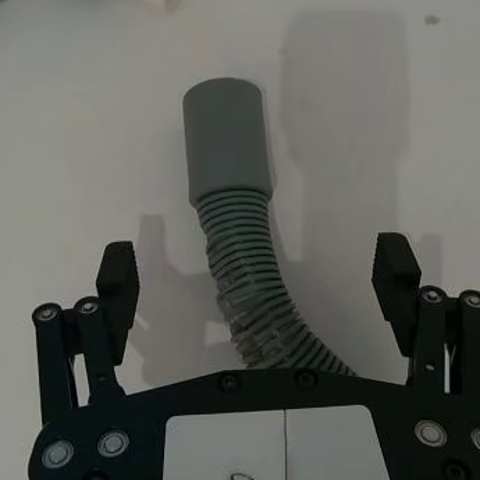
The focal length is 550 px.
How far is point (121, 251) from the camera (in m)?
0.170
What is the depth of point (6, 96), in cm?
21.8
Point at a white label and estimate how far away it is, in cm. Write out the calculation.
Location: (283, 470)
Edge pixels: (164, 468), (386, 468)
Apparent size = 386 - 164 = 222 px
Physical size ~ 4.0 cm
Depth = focal length * physical size / apparent size = 550 * 4.0 / 222 = 9.9 cm
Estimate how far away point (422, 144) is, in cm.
20.7
